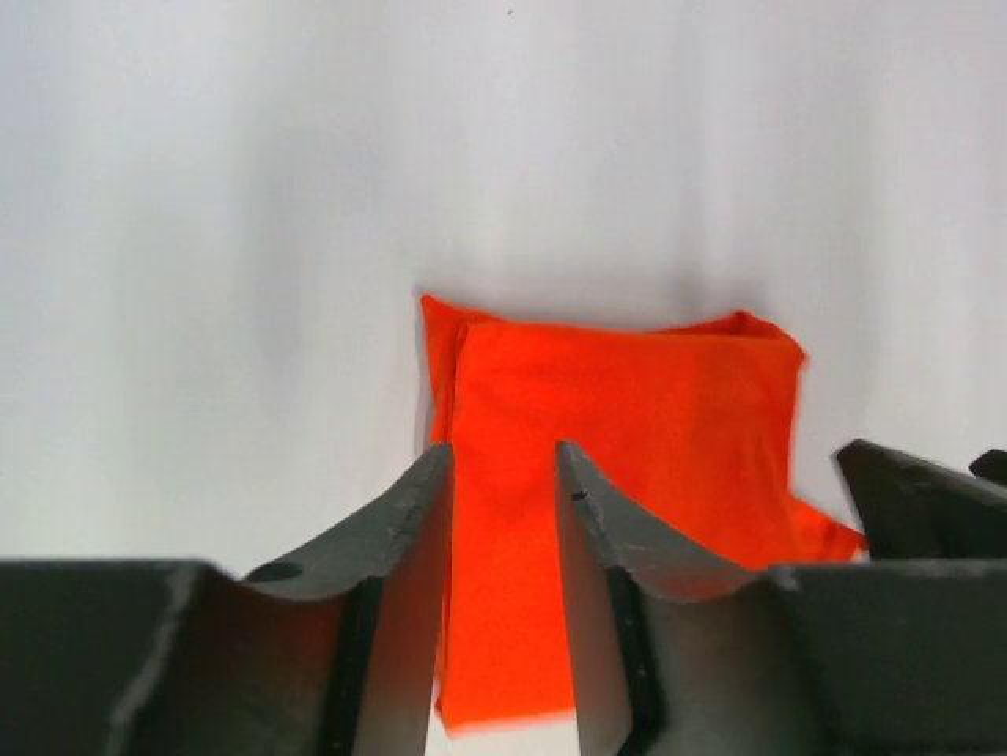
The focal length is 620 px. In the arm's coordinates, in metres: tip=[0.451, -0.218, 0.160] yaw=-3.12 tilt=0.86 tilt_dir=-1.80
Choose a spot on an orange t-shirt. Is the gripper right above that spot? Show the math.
Orange t-shirt: pixel (628, 424)
Spot straight below the gripper: (419, 403)
Gap right in the picture ~ 0.095 m
Gap up in the picture ~ -0.011 m
Picture right, in the arm's axes = (cos(yaw), sin(yaw)) = (cos(-3.12), sin(-3.12)) = (-1.000, -0.022)
Picture up, in the arm's axes = (-sin(yaw), cos(yaw)) = (0.022, -1.000)
Move = gap right * picture right + gap up * picture up = 0.095 * (-1.000, -0.022) + (-0.011) * (0.022, -1.000) = (-0.095, 0.009) m
Goal = tip + move = (0.451, -0.218) + (-0.095, 0.009) = (0.356, -0.209) m
Length of the move = sqrt((-0.095)**2 + 0.009**2) = 0.095 m
Lined up (within 0.02 m)? 0.095 >= 0.02, so no
